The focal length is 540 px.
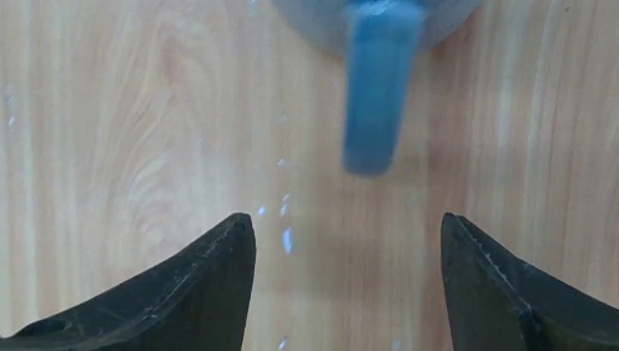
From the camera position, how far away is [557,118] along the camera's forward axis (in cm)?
17.2

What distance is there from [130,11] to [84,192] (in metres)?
0.063

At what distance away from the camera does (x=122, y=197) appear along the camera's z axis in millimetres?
187

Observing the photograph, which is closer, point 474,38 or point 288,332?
point 474,38

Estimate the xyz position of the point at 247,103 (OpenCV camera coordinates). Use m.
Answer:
(-0.020, -0.024, 0.178)

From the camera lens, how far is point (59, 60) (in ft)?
0.592

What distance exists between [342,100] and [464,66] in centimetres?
4.2

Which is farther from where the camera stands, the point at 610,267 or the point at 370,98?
the point at 610,267

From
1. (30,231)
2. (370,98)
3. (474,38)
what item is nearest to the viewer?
(370,98)

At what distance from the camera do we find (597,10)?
0.543 ft

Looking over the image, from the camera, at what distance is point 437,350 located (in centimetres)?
18.9

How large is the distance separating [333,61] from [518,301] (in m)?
0.110

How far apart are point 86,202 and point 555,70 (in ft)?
0.536

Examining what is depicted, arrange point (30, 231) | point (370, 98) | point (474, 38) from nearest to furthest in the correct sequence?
point (370, 98), point (474, 38), point (30, 231)

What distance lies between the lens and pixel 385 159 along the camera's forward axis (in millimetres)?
132

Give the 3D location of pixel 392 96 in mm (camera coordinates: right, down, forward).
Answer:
(18, -17, 114)

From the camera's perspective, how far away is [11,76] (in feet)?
0.598

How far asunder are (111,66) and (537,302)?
0.150 m

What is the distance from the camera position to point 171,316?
0.279ft

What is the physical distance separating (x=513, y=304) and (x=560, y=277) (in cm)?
11.5

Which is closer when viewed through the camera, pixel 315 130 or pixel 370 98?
pixel 370 98

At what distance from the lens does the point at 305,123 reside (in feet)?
0.585

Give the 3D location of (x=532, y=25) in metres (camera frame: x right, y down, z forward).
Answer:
(0.073, -0.049, 0.168)
